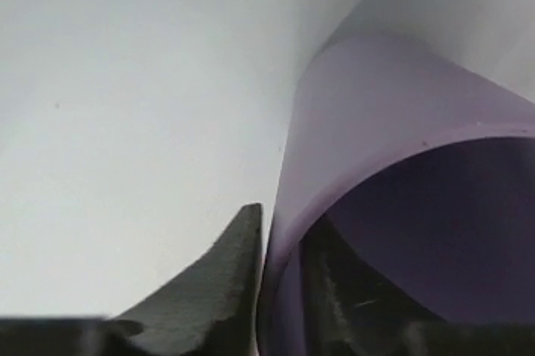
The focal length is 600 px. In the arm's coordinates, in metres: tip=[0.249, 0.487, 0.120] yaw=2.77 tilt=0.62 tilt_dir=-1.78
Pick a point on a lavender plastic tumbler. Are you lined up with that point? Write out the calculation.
Lavender plastic tumbler: pixel (502, 214)
Where the gripper would land if lowered vertically: (310, 125)
Offset right in the picture ~ 0.060 m
Offset up in the picture ~ -0.009 m
Picture right, in the arm's axes = (cos(yaw), sin(yaw)) = (cos(2.77), sin(2.77)) = (-0.932, 0.363)
Picture up, in the arm's axes = (-sin(yaw), cos(yaw)) = (-0.363, -0.932)
Move = offset right * picture right + offset up * picture up = 0.060 * (-0.932, 0.363) + (-0.009) * (-0.363, -0.932) = (-0.053, 0.030) m
Target = tip + move = (0.249, 0.487) + (-0.053, 0.030) = (0.196, 0.517) m
Distance to move = sqrt((-0.053)**2 + 0.030**2) = 0.061 m
Lined up (within 0.02 m)? 0.061 >= 0.02, so no
